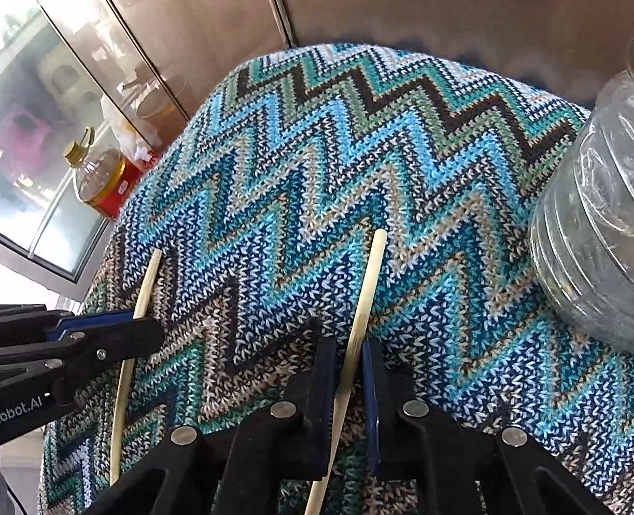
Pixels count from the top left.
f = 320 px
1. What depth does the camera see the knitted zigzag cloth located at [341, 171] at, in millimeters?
153 millimeters
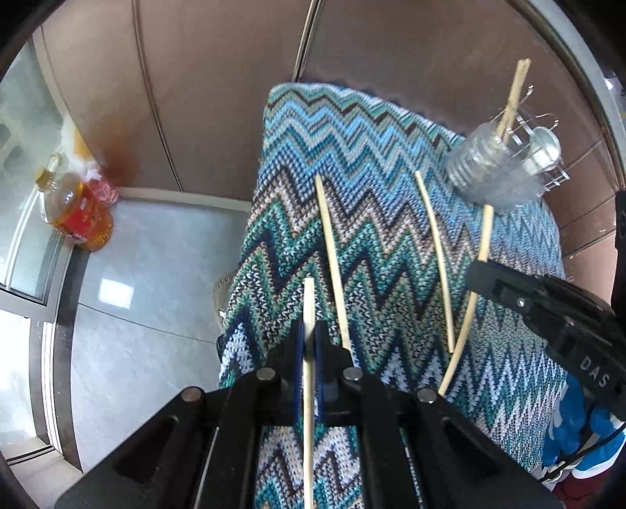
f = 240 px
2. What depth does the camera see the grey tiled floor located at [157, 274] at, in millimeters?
577 millimeters
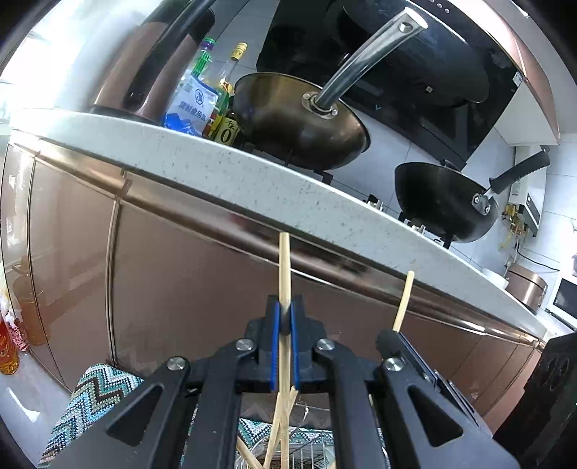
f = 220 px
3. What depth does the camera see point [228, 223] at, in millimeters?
190 millimeters
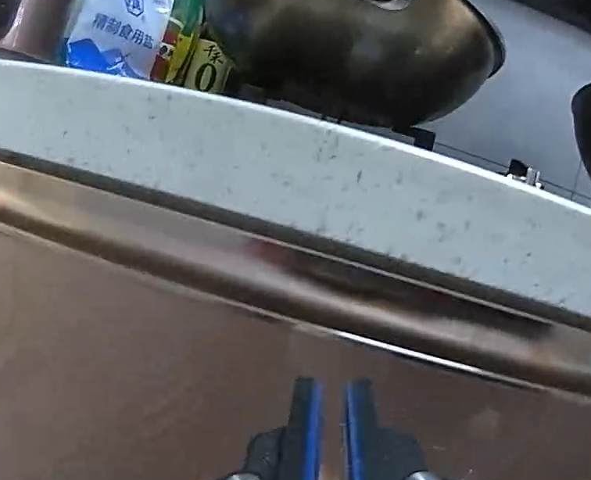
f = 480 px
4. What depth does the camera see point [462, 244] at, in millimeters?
181 millimeters
